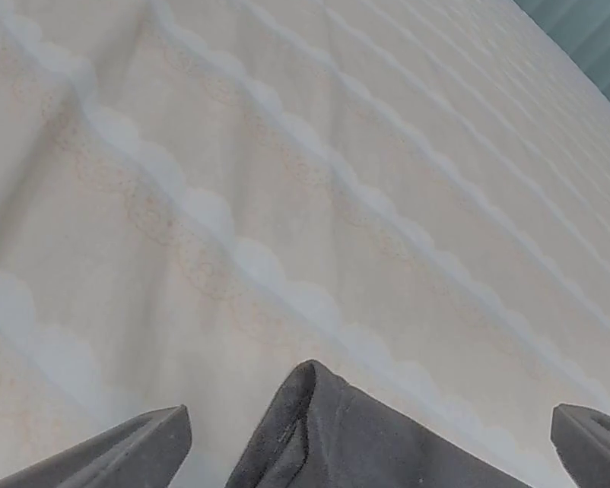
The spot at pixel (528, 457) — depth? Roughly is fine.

17 cm.

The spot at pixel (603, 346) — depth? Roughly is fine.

25 cm.

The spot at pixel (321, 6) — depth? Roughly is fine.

30 cm.

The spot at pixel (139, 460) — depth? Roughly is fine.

8 cm.

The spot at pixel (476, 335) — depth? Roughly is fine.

19 cm.

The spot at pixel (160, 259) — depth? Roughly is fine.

14 cm.

